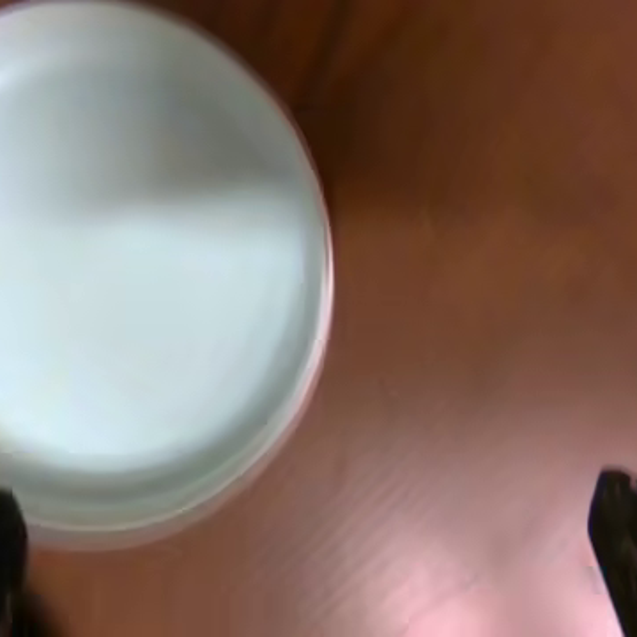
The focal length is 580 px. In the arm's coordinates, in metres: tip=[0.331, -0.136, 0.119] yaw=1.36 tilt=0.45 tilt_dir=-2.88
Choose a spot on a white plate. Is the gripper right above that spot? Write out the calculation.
White plate: pixel (85, 237)
Going straight down, the gripper lands at: (363, 397)
Offset right in the picture ≈ -0.109 m
Offset up in the picture ≈ 0.061 m
Picture right, in the arm's axes = (cos(yaw), sin(yaw)) = (cos(1.36), sin(1.36)) = (0.209, 0.978)
Picture up, in the arm's axes = (-sin(yaw), cos(yaw)) = (-0.978, 0.209)
Move = offset right × picture right + offset up × picture up = -0.109 × (0.209, 0.978) + 0.061 × (-0.978, 0.209) = (-0.082, -0.094) m
Goal = tip + move = (0.331, -0.136) + (-0.082, -0.094) = (0.249, -0.230) m
Length of the move = √((-0.082)² + (-0.094)²) = 0.125 m
Lined up (within 0.02 m)? 0.125 ≥ 0.02, so no
